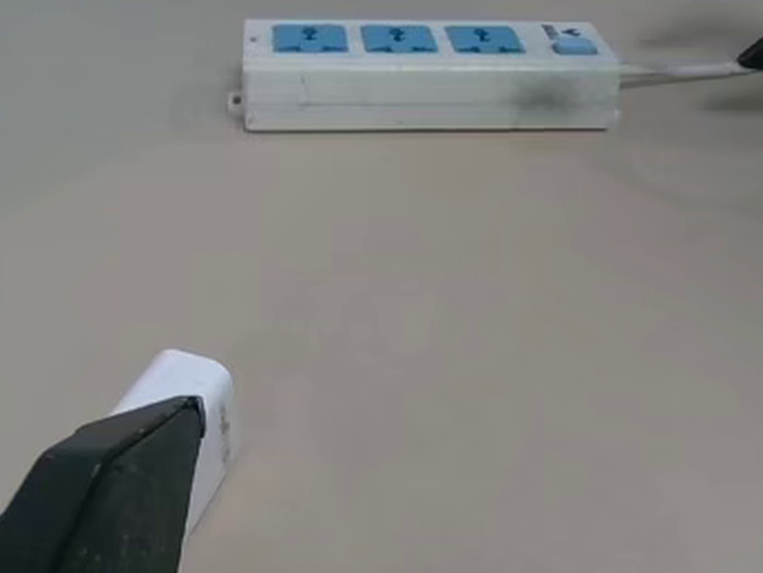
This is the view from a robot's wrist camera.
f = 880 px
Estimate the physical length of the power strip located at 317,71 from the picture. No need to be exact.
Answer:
163 millimeters.
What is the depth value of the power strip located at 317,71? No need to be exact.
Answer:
366 millimeters.
